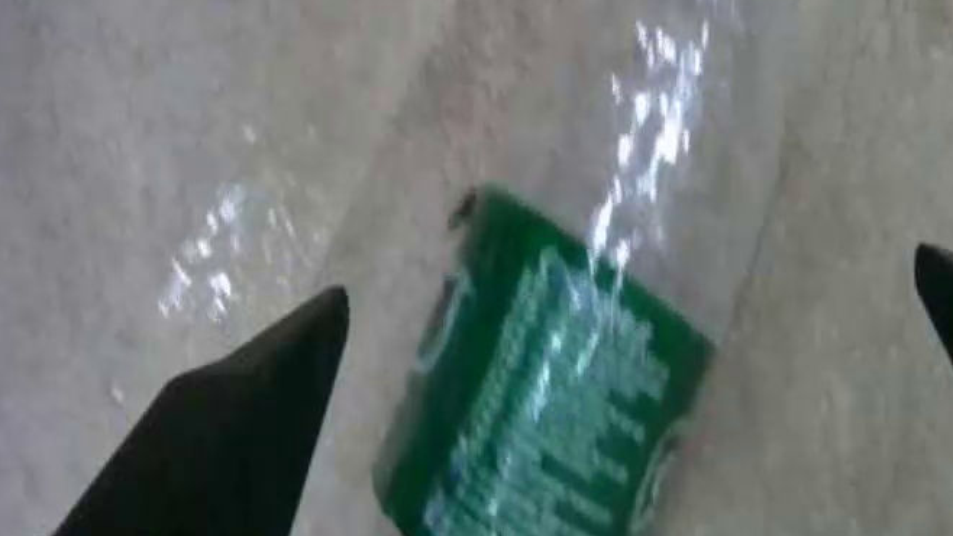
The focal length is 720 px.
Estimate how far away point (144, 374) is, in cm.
21.0
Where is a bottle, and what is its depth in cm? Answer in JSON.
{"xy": [580, 320], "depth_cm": 13.9}
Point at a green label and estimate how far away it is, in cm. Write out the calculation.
Position in the image: (556, 375)
Edge pixels: (411, 375), (663, 470)
Size in the image = √((663 − 411)² + (470 − 375)²) = 269 px
Physical size ≈ 5.4 cm
Depth = focal length × physical size ÷ size in the image = 720 × 5.4 ÷ 269 = 14.5 cm
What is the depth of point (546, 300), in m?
0.14
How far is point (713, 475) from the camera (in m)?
0.18
